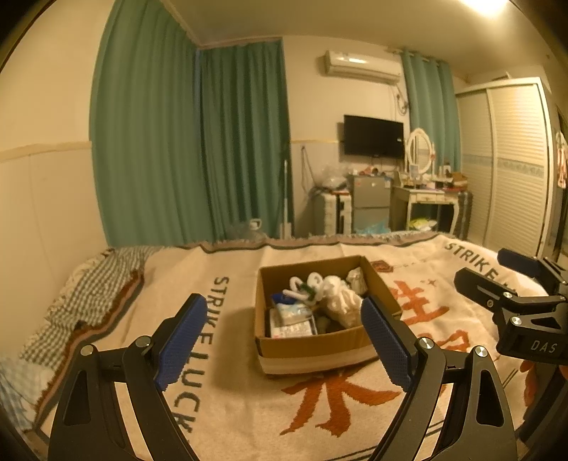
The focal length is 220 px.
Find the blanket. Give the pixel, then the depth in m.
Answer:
[231,408], 0.250 m

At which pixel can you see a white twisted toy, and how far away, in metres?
(294, 294), 0.367 metres

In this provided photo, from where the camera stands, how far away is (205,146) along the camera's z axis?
6.626ft

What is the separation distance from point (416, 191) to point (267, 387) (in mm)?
2143

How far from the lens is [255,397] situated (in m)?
0.269

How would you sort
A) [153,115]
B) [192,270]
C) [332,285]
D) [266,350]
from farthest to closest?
[153,115] > [192,270] > [332,285] > [266,350]

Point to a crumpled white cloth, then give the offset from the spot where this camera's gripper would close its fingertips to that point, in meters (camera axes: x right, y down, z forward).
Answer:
(339,301), offset (0.096, 0.070, 0.215)

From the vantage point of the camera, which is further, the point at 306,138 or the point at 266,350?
the point at 306,138

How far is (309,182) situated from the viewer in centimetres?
220.9

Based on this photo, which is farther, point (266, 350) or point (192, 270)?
point (192, 270)

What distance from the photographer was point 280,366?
279 mm

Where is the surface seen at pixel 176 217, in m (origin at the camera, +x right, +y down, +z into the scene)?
(-0.786, -0.156, 1.498)

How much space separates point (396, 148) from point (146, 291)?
8.183 ft

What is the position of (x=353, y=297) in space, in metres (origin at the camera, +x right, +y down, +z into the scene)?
(0.123, 0.101, 0.355)

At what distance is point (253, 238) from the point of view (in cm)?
183.6

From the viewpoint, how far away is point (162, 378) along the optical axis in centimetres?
6.3

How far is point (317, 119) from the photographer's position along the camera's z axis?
200.1 centimetres

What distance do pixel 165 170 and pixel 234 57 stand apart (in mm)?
1605

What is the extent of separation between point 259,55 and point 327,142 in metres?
1.273

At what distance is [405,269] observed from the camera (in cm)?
54.5
